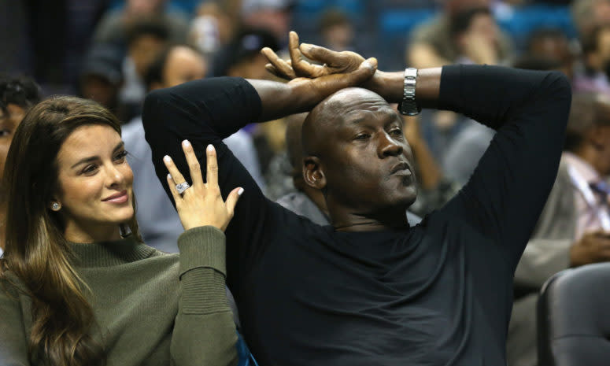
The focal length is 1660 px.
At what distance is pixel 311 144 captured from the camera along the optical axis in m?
4.99

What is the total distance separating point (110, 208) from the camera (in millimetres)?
4492

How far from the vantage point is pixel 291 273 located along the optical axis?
4.60m

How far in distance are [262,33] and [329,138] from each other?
20.5 feet

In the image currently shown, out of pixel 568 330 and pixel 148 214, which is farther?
pixel 148 214

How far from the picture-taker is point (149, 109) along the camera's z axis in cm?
461

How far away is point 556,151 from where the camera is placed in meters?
4.87

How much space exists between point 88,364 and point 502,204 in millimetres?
1361

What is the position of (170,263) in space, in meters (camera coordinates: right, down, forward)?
(-0.38, 0.23, 4.68)

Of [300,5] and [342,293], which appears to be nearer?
[342,293]

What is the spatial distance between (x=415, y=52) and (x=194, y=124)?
806 cm

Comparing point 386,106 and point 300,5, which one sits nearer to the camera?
point 386,106

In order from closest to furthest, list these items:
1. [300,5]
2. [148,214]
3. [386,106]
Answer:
[386,106] < [148,214] < [300,5]

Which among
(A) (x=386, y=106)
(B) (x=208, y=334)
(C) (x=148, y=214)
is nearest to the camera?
(B) (x=208, y=334)

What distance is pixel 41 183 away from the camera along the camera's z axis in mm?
4520

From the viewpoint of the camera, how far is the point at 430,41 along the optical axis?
1252cm

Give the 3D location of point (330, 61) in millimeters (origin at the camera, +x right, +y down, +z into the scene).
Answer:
(78, -363, 4961)

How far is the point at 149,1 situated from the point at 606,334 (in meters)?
8.46

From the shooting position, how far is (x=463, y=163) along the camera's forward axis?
8750 millimetres

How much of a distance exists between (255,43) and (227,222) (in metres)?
6.23

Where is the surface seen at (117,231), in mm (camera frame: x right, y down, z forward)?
(-538, 138, 4758)

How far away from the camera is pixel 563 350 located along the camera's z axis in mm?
4711

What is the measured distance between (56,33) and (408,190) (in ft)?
33.2
